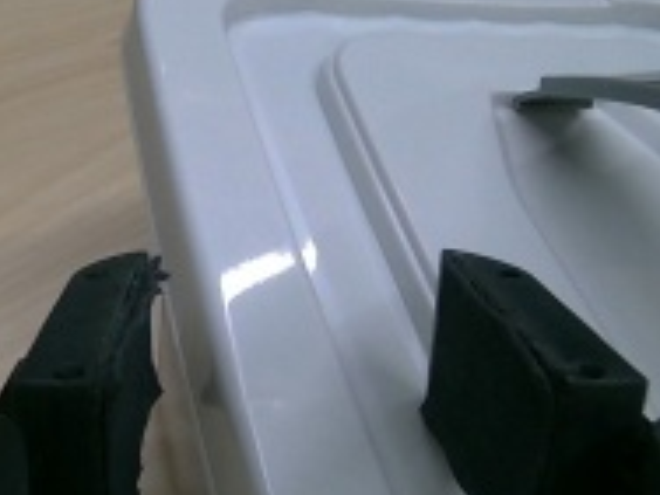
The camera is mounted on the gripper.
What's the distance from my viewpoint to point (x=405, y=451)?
10.1 cm
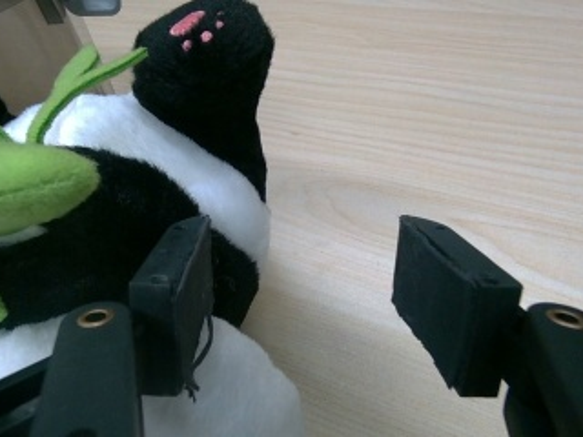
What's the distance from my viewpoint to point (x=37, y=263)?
10.1 cm
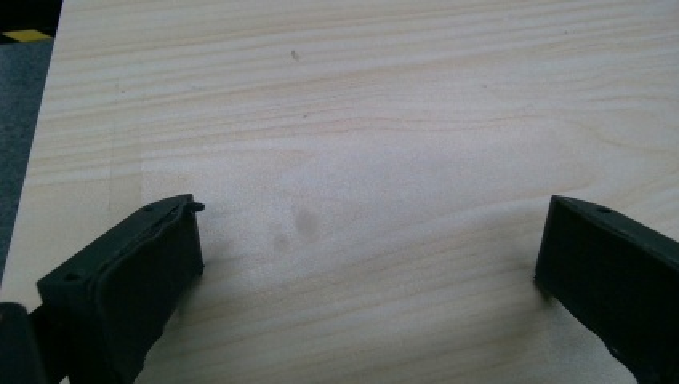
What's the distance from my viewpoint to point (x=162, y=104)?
12.2 cm
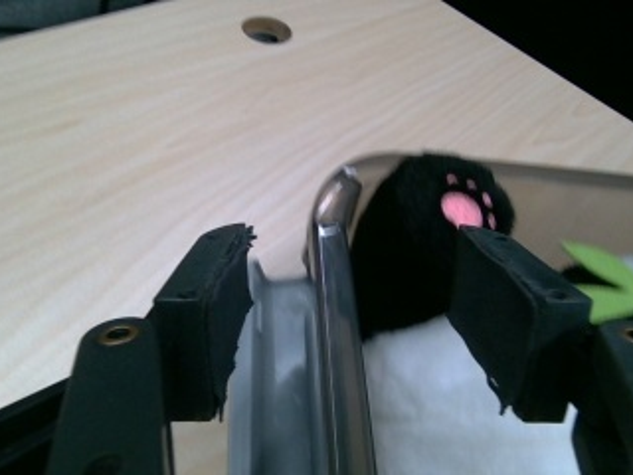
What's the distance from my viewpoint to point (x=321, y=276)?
12.3 cm
